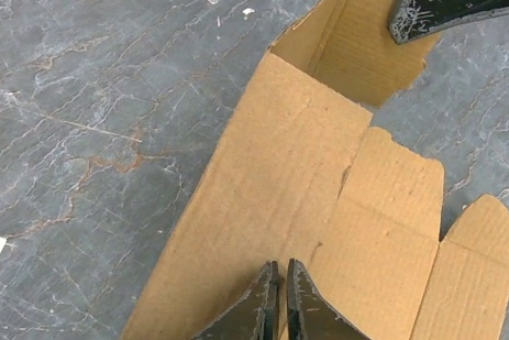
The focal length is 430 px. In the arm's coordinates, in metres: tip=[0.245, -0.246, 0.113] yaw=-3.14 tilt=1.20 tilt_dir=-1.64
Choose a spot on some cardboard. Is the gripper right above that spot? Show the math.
Cardboard: pixel (311, 184)
Where the gripper would land: (252, 309)
Error right in the picture ≈ 0.011 m
Error up in the picture ≈ 0.033 m
Picture right, in the arm's axes = (cos(yaw), sin(yaw)) = (cos(-3.14), sin(-3.14)) = (-1.000, -0.002)
Picture up, in the arm's axes = (-sin(yaw), cos(yaw)) = (0.002, -1.000)
Move = error right × picture right + error up × picture up = 0.011 × (-1.000, -0.002) + 0.033 × (0.002, -1.000) = (-0.011, -0.033) m
Target = tip + move = (0.245, -0.246) + (-0.011, -0.033) = (0.234, -0.279) m
Length of the move = √((-0.011)² + (-0.033)²) = 0.035 m
Lined up (within 0.02 m)? 0.035 ≥ 0.02, so no
